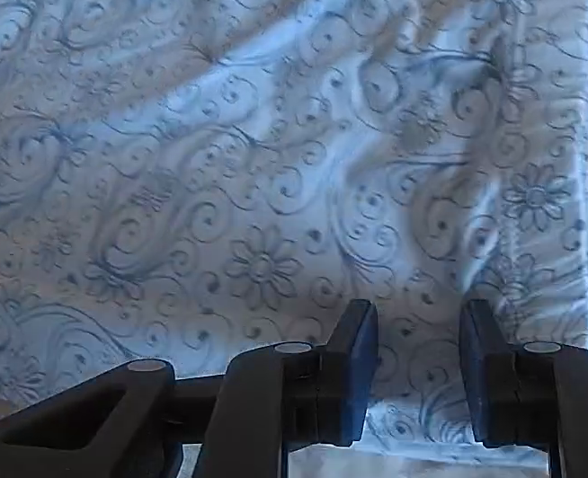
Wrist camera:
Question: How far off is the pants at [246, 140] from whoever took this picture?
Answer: Roughly 7.7 in.

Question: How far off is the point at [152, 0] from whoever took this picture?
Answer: Roughly 9.3 in.

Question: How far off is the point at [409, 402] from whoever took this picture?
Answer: Roughly 5.7 in.

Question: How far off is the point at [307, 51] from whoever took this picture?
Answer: Roughly 7.8 in.

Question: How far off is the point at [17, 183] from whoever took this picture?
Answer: Roughly 8.5 in.

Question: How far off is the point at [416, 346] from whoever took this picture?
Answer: Roughly 5.7 in.

